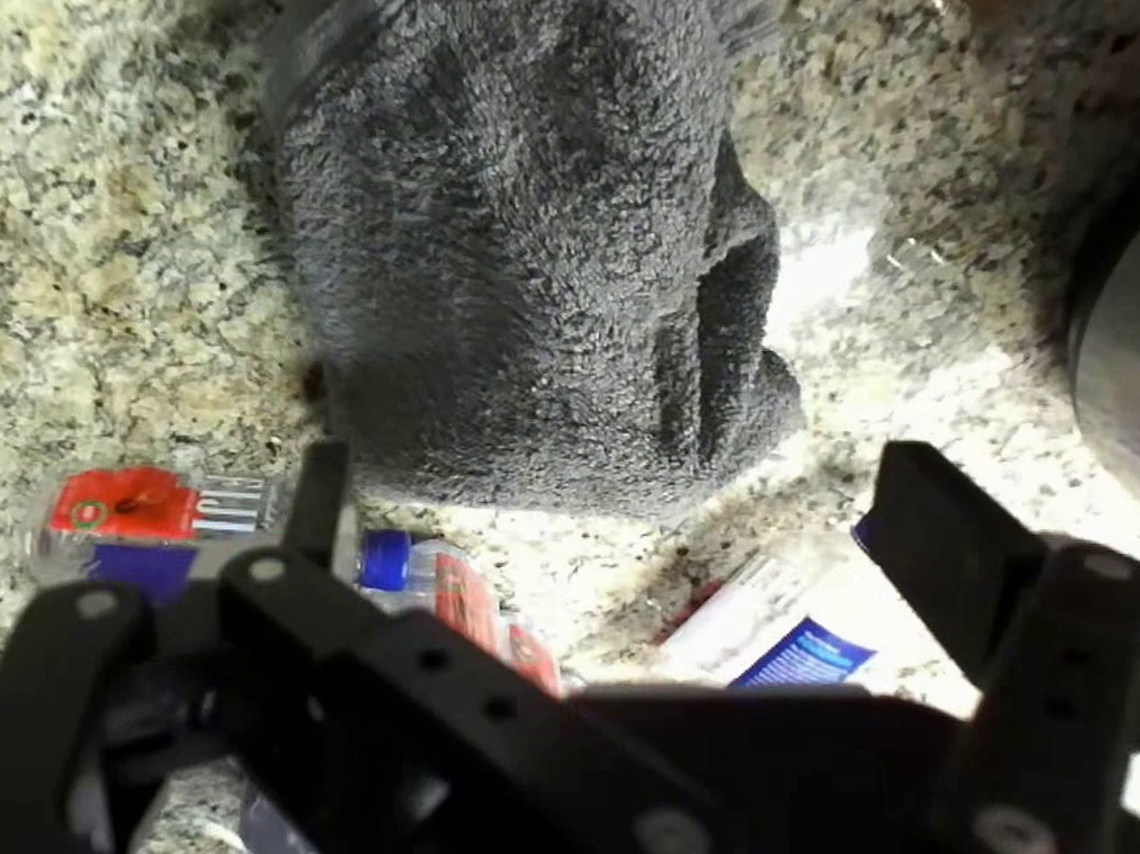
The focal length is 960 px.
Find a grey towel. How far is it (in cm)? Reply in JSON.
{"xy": [535, 229], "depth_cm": 31.6}
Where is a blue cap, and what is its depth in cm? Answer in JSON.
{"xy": [384, 550], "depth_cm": 47.5}
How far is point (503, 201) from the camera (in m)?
0.316
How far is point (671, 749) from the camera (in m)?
0.088
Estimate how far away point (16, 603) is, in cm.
45.9
